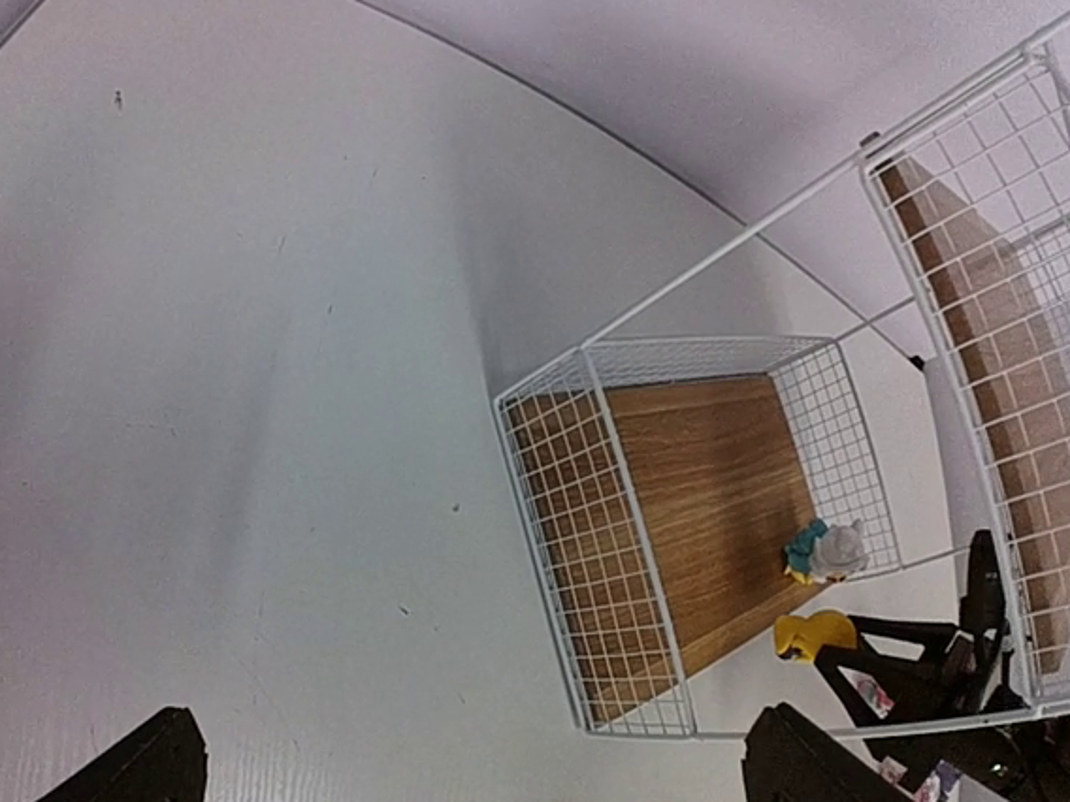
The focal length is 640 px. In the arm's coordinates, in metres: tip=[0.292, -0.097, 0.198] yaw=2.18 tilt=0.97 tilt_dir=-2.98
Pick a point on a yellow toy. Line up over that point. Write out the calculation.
Yellow toy: at (803, 637)
Spot straight below the gripper: (231, 695)
Offset right in the picture ≈ 0.323 m
Offset up in the picture ≈ 0.027 m
Picture right, in the arm's axes = (cos(yaw), sin(yaw)) = (cos(2.18), sin(2.18)) = (-0.572, 0.820)
Picture up, in the arm's axes = (-sin(yaw), cos(yaw)) = (-0.820, -0.572)
Move = offset right × picture right + offset up × picture up = 0.323 × (-0.572, 0.820) + 0.027 × (-0.820, -0.572) = (-0.207, 0.249) m
New position = tip + move = (0.292, -0.097) + (-0.207, 0.249) = (0.085, 0.152) m
Distance to move = √((-0.207)² + 0.249²) = 0.324 m
Already lined up (within 0.02 m)? 0.324 ≥ 0.02, so no
